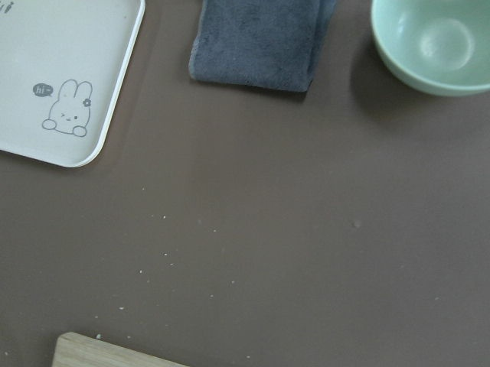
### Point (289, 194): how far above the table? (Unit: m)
About 0.000 metres.

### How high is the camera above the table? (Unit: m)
About 0.327 metres.

